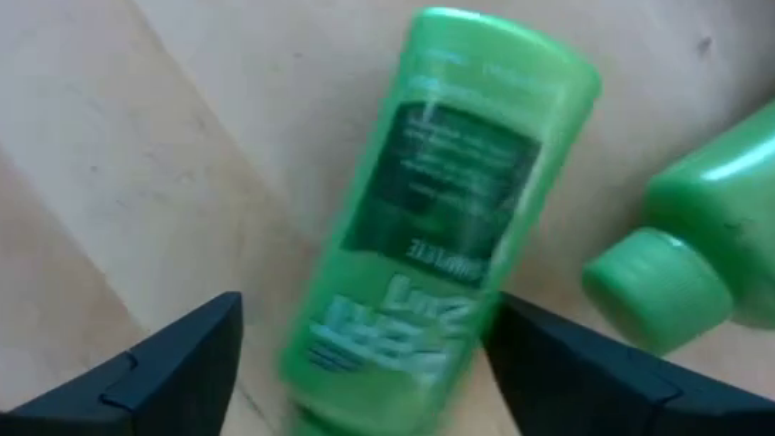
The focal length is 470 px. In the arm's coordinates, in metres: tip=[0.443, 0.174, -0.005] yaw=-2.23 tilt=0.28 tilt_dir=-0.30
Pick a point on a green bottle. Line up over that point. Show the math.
Green bottle: at (439, 226)
Spot straight below the gripper: (376, 319)
Error right in the picture ≈ 0.011 m
Error up in the picture ≈ 0.024 m
Picture right, in the arm's axes = (cos(yaw), sin(yaw)) = (cos(-2.23), sin(-2.23)) = (-0.612, -0.790)
Picture up, in the arm's axes = (-sin(yaw), cos(yaw)) = (0.790, -0.612)
Move = error right * picture right + error up * picture up = 0.011 * (-0.612, -0.790) + 0.024 * (0.790, -0.612) = (0.012, -0.023) m
New position = tip + move = (0.443, 0.174) + (0.012, -0.023) = (0.455, 0.151) m
Distance to move = sqrt(0.012^2 + (-0.023)^2) = 0.026 m
Already lined up (within 0.02 m)? 0.026 >= 0.02, so no
